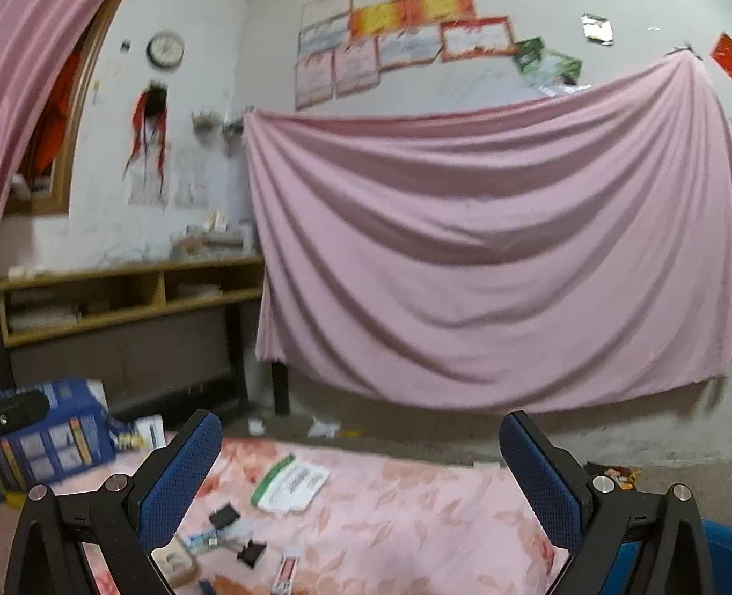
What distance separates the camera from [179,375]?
4.148ft

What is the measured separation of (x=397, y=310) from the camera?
3.485 feet

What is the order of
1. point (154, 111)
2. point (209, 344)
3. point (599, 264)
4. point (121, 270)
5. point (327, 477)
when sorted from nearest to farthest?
point (327, 477)
point (121, 270)
point (599, 264)
point (154, 111)
point (209, 344)

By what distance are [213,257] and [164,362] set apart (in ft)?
1.80

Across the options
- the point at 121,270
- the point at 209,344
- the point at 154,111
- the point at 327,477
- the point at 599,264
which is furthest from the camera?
the point at 209,344

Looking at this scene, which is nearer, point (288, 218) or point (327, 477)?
point (327, 477)

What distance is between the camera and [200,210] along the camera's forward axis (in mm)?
1344

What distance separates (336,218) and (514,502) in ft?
3.47

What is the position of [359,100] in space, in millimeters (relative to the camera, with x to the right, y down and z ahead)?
(-19, -772, 1128)

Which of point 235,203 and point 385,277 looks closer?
point 385,277

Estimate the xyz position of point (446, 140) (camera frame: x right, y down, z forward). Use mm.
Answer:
(258, -506, 953)

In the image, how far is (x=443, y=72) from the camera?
97.2 cm

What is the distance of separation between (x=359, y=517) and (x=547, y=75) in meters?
1.27

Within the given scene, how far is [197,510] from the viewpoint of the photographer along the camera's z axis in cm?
22.1

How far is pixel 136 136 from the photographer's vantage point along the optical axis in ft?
3.23

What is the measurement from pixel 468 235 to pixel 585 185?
0.41 metres

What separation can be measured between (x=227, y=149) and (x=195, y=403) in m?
1.24

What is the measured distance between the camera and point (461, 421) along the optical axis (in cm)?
109.0

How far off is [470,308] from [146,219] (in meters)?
1.26

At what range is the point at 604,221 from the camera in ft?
2.54

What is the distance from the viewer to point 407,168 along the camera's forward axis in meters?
1.02

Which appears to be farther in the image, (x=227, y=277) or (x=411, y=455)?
(x=227, y=277)

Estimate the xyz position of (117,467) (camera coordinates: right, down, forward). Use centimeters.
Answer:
(-26.5, 17.8, 24.2)
